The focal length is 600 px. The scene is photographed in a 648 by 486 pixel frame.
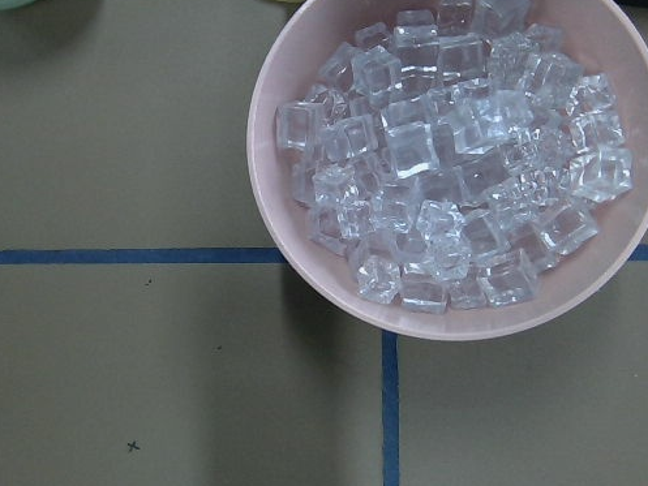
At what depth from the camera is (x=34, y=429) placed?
0.400 metres

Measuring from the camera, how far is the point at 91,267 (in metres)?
0.409

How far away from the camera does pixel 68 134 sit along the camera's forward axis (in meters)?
0.421

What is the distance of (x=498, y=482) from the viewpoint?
37.0 cm

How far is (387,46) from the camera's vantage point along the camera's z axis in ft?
1.129

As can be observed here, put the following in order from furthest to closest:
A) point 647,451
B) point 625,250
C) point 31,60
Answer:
1. point 31,60
2. point 647,451
3. point 625,250

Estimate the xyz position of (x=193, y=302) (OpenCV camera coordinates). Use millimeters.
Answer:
(-87, 40, 400)

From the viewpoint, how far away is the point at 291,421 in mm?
386

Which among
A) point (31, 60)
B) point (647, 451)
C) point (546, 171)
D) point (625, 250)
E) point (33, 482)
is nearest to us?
point (625, 250)

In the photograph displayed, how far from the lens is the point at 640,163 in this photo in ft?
0.999

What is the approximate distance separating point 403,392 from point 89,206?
246mm

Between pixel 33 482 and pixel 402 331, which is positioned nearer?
pixel 402 331

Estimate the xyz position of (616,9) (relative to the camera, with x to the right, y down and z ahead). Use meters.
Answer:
(0.144, -0.116, 0.301)

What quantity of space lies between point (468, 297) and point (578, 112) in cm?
11.5

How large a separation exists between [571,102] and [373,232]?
12.7 centimetres

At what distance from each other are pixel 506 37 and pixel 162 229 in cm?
24.6

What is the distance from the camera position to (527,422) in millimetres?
373

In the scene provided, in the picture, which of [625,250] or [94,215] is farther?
[94,215]

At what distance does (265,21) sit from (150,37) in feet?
0.271

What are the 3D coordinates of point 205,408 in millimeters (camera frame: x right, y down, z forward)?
(-77, 108, 391)

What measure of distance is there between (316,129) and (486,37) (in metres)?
0.107

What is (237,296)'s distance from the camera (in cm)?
39.7

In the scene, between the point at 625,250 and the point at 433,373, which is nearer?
the point at 625,250
